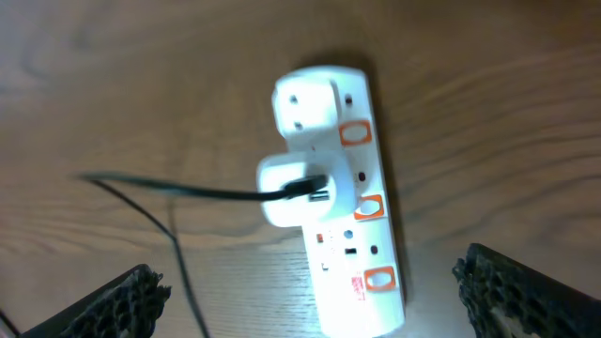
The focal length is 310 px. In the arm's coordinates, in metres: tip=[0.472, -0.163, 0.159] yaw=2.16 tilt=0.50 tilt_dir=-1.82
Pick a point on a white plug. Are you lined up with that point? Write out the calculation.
White plug: at (331, 203)
Where the gripper would land: (357, 211)
Offset right in the picture ~ -0.016 m
Offset up in the picture ~ 0.006 m
Picture right, in the arm's axes = (cos(yaw), sin(yaw)) = (cos(2.16), sin(2.16)) = (-0.556, 0.831)
Picture up, in the arm's axes = (-sin(yaw), cos(yaw)) = (-0.831, -0.556)
Move = offset right * picture right + offset up * picture up = -0.016 * (-0.556, 0.831) + 0.006 * (-0.831, -0.556) = (0.004, -0.017) m
Goal = tip + move = (0.472, -0.163) + (0.004, -0.017) = (0.476, -0.180) m
Length of the move = sqrt(0.004**2 + (-0.017)**2) = 0.017 m
Lined up (within 0.02 m)? 0.017 < 0.02, so yes
